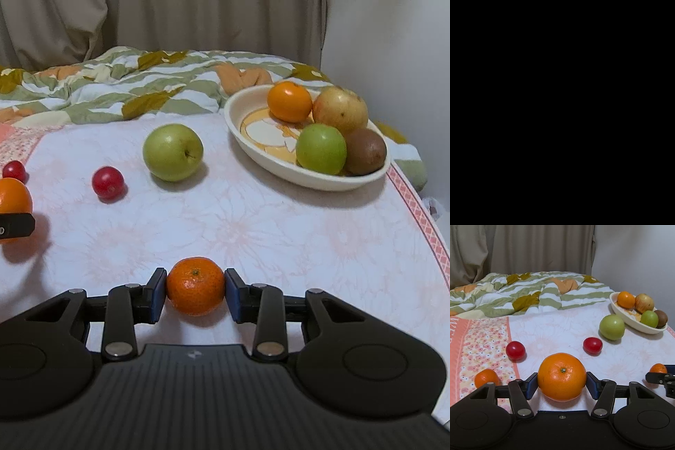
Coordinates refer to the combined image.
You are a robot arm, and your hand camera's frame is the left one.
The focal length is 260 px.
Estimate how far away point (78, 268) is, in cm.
18.7
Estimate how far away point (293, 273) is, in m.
0.180
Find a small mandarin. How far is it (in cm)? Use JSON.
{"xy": [195, 286], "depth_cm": 12.6}
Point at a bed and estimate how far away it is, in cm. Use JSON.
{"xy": [259, 221], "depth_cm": 21.2}
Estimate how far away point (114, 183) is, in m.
0.222
